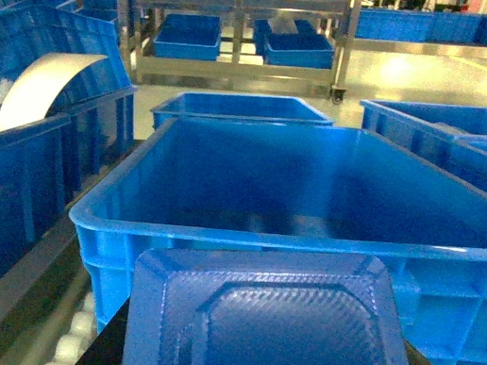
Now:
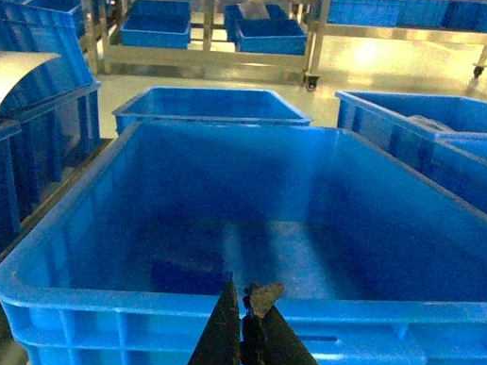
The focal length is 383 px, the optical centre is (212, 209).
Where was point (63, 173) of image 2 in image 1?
[100, 168]
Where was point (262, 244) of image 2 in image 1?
[285, 234]
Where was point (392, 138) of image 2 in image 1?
[413, 142]
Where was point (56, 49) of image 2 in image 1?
[100, 54]
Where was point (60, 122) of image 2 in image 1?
[101, 120]
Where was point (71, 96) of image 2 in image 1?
[111, 97]
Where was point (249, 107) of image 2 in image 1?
[276, 113]
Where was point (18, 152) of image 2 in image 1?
[65, 142]
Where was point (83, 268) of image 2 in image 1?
hidden
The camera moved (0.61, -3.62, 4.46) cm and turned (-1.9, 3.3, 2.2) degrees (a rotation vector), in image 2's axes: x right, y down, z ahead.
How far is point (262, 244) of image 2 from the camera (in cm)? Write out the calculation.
Same point in image 1: (285, 234)
Lens distortion: small
Without the rotation = (285, 234) rotated by (1.9, -3.3, -2.2) degrees = (263, 219)
Disparity in y = 219 - 244 = -25 px
Pixels from centre = 219 - 209 = 10 px
Depth = (focal length × move down - pixels from centre × move ahead) / disparity = (383 × (-3.62) - 10 × 4.46) / (-25) = (-1386.46 - 44.6) / (-25) = -1431.06 / (-25) = 57.2 cm
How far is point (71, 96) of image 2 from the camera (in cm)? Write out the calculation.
Same point in image 1: (111, 97)
Lens distortion: small
Without the rotation = (111, 97) rotated by (1.9, -3.3, -2.2) degrees = (81, 85)
Disparity in y = 85 - 96 = -11 px
Pixels from centre = 85 - 209 = -124 px
Depth = (focal length × move down - pixels from centre × move ahead) / disparity = (383 × (-3.62) - (-124) × 4.46) / (-11) = (-1386.46 - (-553.04)) / (-11) = -833.42 / (-11) = 75.8 cm
